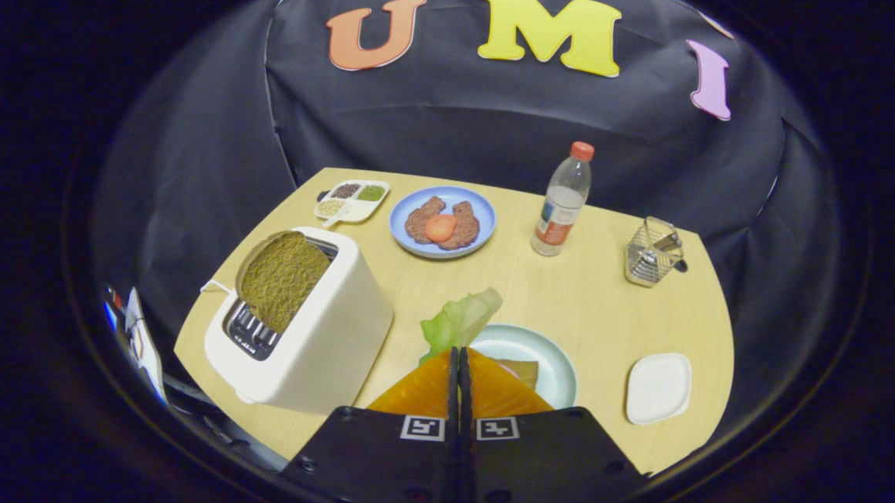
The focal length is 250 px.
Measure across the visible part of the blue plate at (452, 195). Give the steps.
Actual size ≈ 20.0 cm
Edge pixels: (389, 222), (495, 222)
Size in pixels = 495 − 389 = 106 px
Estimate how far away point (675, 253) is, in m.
0.31
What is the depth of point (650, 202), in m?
0.62
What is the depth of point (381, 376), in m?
0.27
